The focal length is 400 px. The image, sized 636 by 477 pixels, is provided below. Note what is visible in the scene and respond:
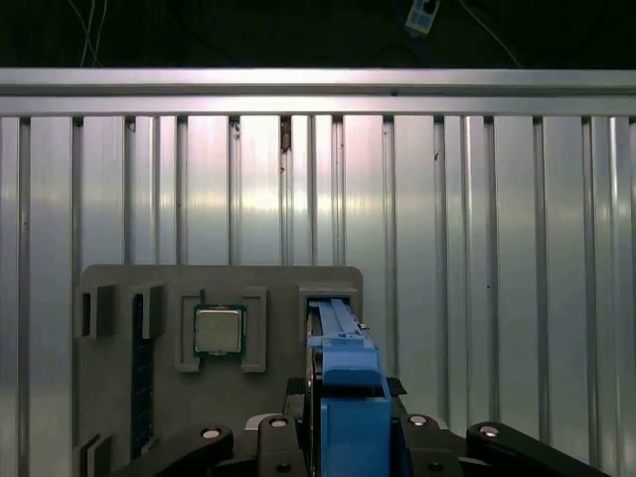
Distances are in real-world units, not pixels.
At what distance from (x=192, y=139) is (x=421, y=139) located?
0.179m

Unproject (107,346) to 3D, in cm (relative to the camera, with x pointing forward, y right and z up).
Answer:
(28.9, -15.3, -7.6)

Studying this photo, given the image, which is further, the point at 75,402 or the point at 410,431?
the point at 75,402

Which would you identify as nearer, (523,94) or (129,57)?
(523,94)

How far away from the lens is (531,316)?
0.309 meters

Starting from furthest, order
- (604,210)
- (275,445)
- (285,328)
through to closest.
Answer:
(604,210) → (285,328) → (275,445)

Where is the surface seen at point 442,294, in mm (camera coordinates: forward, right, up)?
(309, 100, -41)

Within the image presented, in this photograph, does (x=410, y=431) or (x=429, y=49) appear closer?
(x=410, y=431)

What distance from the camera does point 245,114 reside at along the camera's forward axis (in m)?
0.306

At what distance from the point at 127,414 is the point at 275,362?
10.5cm

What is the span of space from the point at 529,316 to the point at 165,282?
0.923ft

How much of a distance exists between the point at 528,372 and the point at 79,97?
1.342ft

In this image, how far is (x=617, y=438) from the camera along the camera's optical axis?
308 mm

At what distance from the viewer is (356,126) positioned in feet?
1.009

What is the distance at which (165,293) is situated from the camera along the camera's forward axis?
0.948ft

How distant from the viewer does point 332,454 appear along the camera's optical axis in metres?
0.113

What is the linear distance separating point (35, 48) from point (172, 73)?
116.8 centimetres

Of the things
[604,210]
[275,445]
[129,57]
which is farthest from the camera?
[129,57]

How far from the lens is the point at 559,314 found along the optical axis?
30.9cm

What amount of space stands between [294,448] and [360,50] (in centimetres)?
123.3

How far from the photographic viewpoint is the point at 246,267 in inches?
11.60

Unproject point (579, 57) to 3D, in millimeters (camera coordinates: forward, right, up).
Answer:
(1192, 808, 569)

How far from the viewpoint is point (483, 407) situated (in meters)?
0.305
